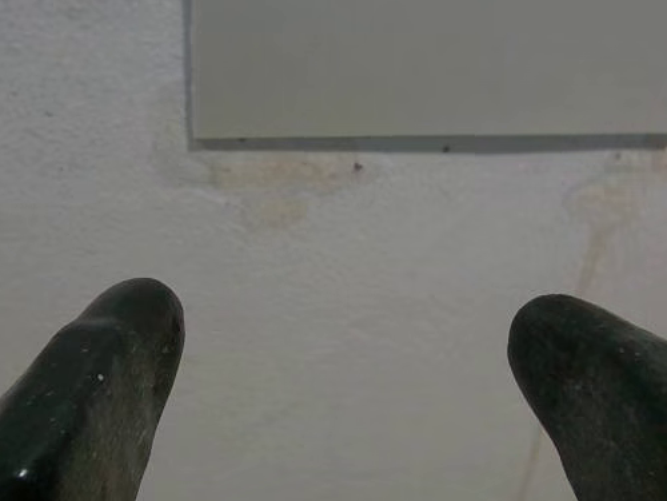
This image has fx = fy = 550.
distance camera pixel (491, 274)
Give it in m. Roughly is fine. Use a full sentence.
The estimated depth of pixel (491, 274) from the camera is 0.37 metres.
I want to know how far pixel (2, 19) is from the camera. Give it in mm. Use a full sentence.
Relative to the camera, pixel (2, 19) sits at a depth of 229 millimetres.
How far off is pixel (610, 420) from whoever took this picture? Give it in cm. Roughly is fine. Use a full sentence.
The distance between the lens and pixel (610, 420) is 8 centimetres.
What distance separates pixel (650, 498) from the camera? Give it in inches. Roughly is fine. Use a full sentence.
From the lens, pixel (650, 498) is about 3 inches away.
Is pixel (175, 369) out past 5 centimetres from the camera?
Yes.
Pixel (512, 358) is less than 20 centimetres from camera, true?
Yes.
